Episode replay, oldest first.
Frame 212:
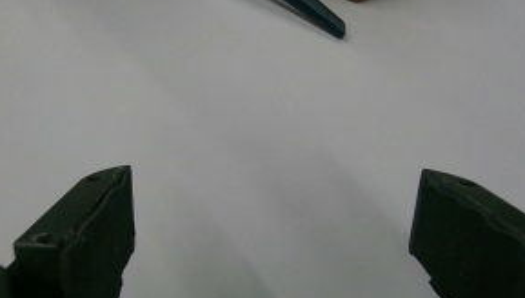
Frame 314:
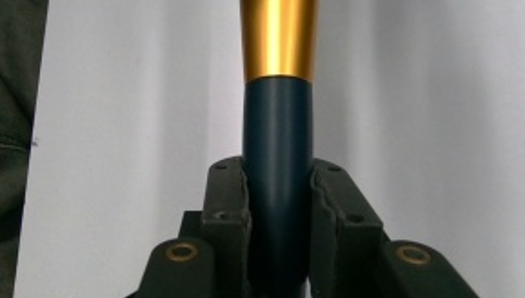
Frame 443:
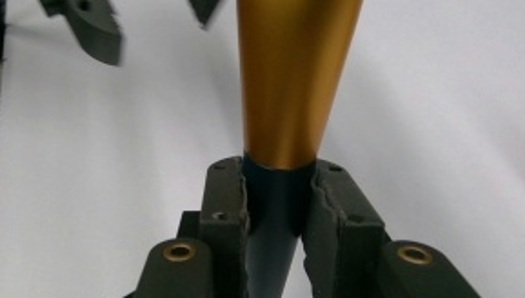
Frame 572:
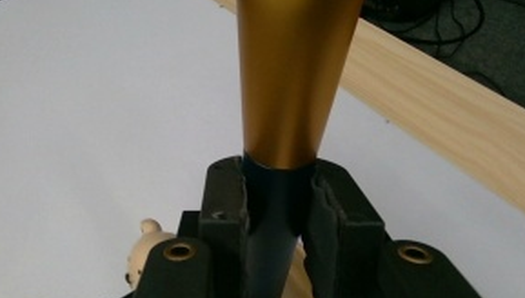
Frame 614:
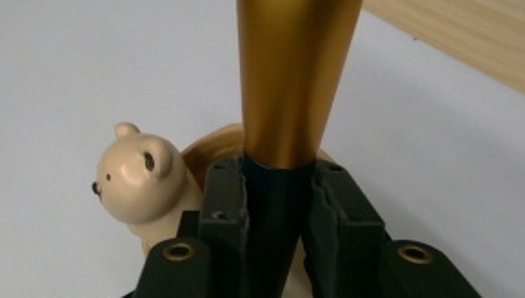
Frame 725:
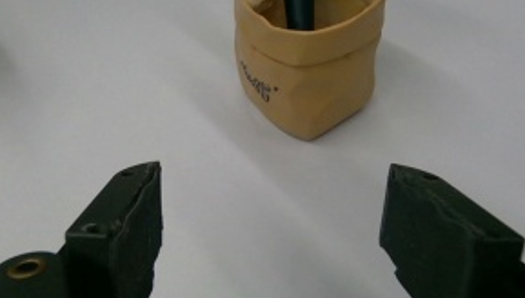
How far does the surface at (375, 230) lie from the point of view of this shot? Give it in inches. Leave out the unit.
7.8
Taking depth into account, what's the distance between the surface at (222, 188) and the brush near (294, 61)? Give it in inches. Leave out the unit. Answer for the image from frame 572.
1.3
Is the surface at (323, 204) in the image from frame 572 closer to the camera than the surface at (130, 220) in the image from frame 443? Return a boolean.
true
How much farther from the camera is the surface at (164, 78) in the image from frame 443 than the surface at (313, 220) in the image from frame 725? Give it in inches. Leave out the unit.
2.5
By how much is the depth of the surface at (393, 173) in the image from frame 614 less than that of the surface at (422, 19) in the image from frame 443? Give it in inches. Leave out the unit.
3.1
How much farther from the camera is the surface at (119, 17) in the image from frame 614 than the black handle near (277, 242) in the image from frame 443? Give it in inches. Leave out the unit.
8.0
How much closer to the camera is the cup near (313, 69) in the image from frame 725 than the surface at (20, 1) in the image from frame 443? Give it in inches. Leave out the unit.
5.5
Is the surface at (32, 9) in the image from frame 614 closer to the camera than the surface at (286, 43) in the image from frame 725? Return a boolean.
false
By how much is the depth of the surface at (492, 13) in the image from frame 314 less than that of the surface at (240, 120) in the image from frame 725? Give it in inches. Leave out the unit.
1.7
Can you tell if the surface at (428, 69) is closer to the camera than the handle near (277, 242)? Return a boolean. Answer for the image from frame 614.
false
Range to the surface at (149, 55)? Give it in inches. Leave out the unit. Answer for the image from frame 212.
8.6
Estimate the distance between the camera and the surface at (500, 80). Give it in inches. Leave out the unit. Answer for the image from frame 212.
9.0
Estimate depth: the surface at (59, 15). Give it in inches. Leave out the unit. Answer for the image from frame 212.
9.2
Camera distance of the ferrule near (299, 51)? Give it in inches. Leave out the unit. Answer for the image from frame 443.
2.6
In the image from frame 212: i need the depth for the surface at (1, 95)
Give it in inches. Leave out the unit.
7.6
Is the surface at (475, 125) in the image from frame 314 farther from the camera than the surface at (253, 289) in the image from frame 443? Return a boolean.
true
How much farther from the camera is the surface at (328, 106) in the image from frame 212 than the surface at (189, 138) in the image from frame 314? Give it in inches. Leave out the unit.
1.3
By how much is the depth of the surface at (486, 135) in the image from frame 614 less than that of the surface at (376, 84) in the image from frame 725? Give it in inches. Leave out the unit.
1.7
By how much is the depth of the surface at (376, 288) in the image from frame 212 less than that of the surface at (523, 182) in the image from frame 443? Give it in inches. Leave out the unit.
2.0
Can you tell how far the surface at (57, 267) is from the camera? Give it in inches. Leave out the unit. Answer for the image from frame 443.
7.6
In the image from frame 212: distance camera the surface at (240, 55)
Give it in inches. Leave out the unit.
8.8
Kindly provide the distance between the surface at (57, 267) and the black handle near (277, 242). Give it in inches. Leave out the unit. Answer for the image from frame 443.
5.8
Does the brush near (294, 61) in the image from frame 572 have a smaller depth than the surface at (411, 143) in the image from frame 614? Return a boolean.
true
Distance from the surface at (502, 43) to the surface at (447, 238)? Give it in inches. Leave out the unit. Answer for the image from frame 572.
54.1
